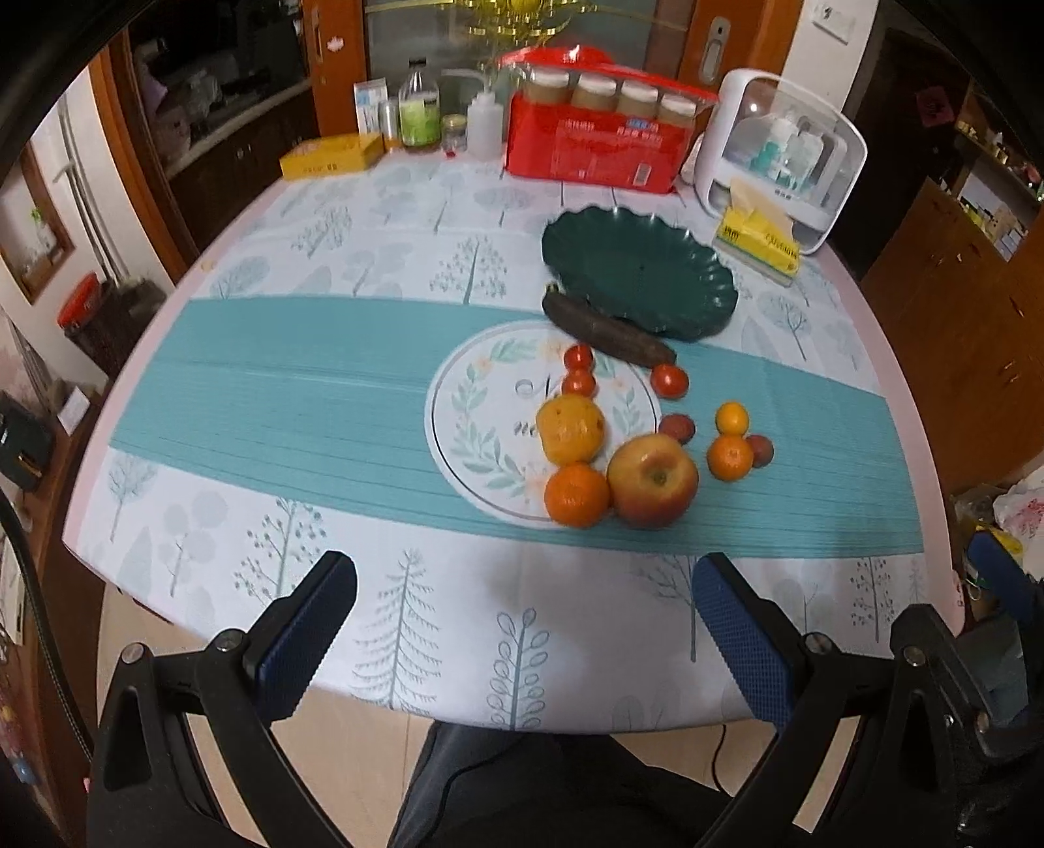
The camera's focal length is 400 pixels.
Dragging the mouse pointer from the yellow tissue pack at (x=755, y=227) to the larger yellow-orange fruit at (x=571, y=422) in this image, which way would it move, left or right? left
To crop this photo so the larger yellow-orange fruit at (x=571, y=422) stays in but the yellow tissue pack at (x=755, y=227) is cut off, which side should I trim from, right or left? right
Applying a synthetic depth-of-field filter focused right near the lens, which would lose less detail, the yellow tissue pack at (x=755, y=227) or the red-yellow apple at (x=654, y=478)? the red-yellow apple
